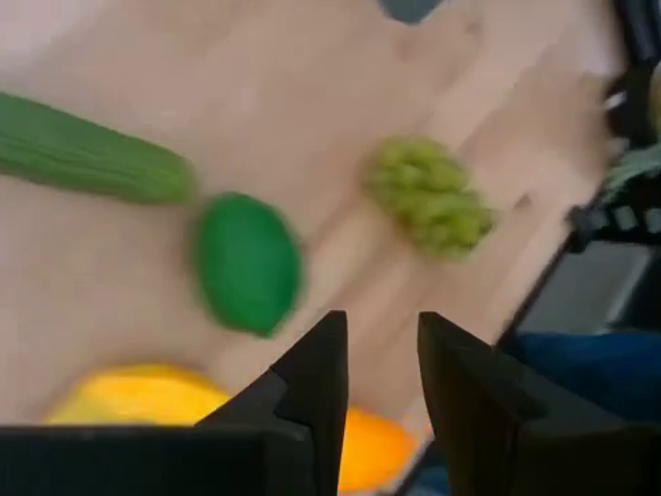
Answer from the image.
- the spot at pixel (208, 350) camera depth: 0.297 m
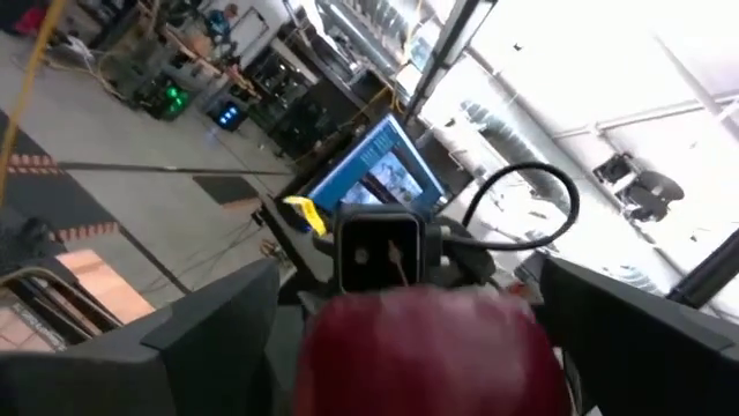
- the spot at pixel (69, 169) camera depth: 2.333 m
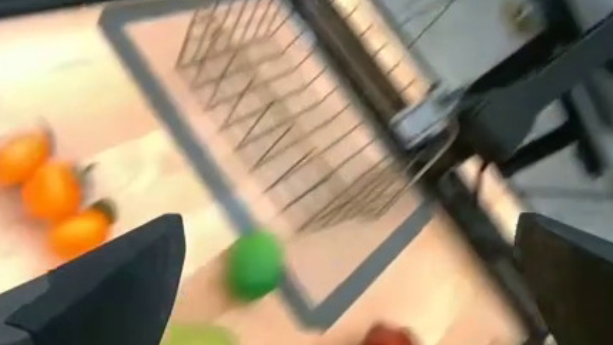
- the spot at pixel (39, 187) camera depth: 0.346 m
